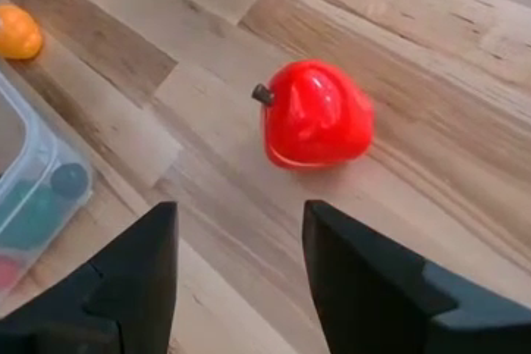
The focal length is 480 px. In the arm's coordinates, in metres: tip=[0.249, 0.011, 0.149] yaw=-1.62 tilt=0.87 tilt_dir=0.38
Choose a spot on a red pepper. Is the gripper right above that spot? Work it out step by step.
Red pepper: pixel (316, 115)
Where the gripper would land: (362, 291)
Offset right in the picture ≈ -0.004 m
Offset up in the picture ≈ 0.078 m
Picture right, in the arm's axes = (cos(yaw), sin(yaw)) = (cos(-1.62), sin(-1.62)) = (-0.049, -0.999)
Picture up, in the arm's axes = (-sin(yaw), cos(yaw)) = (0.999, -0.049)
Move = offset right × picture right + offset up × picture up = -0.004 × (-0.049, -0.999) + 0.078 × (0.999, -0.049) = (0.078, 0.000) m
Goal = tip + move = (0.249, 0.011) + (0.078, 0.000) = (0.327, 0.011) m
Length of the move = √(0.078² + 0.000²) = 0.078 m
Lined up (within 0.02 m)? 0.078 ≥ 0.02, so no
